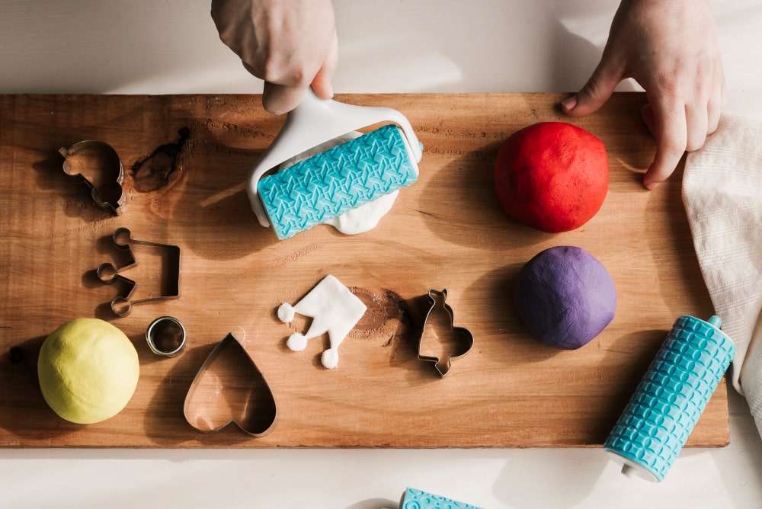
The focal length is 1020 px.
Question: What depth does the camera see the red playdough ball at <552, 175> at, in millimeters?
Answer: approximately 687 millimeters

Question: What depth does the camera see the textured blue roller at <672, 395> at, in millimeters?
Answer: approximately 687 millimeters

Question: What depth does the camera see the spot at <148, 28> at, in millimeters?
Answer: approximately 761 millimeters

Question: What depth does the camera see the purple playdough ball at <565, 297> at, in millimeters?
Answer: approximately 684 millimeters

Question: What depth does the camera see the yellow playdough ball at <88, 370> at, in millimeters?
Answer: approximately 665 millimeters

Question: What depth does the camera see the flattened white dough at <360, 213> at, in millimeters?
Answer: approximately 717 millimeters

